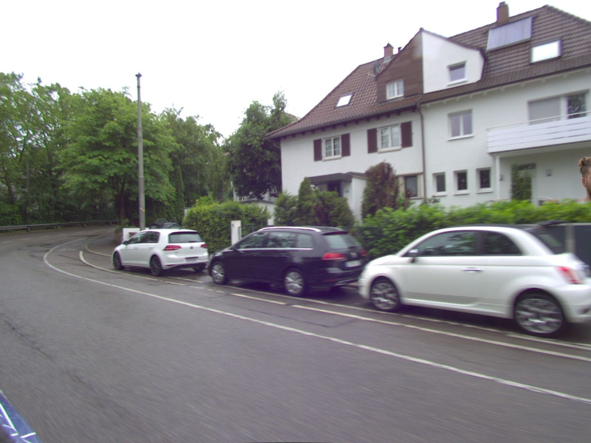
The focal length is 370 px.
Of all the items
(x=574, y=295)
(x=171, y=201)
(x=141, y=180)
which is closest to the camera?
(x=574, y=295)

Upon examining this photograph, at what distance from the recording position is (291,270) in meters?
8.21

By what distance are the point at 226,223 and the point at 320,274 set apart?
8.81 metres

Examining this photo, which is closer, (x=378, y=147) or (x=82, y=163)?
(x=378, y=147)

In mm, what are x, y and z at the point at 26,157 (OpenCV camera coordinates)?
(-30179, -6973, 40893)

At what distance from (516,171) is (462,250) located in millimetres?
11659

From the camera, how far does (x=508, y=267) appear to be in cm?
520

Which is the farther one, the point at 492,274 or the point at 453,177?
the point at 453,177

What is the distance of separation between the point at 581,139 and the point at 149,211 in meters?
25.1

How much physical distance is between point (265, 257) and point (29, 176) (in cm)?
4960

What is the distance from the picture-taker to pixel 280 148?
80.2ft

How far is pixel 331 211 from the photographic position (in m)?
13.5

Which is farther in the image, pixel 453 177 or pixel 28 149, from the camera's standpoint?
pixel 28 149

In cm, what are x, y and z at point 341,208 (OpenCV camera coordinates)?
(161, -43, 1304)

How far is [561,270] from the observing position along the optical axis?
486 cm

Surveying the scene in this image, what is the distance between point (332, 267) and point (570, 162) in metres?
13.6

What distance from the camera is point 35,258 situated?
1971cm

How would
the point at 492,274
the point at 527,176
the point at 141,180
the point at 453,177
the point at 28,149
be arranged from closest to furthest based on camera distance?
the point at 492,274
the point at 527,176
the point at 453,177
the point at 141,180
the point at 28,149

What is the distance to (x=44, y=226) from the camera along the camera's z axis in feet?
143

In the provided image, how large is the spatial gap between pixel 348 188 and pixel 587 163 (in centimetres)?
1010

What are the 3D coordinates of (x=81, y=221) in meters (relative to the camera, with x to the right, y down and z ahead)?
(-28.78, 0.00, 49.19)

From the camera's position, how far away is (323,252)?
300 inches

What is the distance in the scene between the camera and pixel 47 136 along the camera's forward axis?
44.4 m
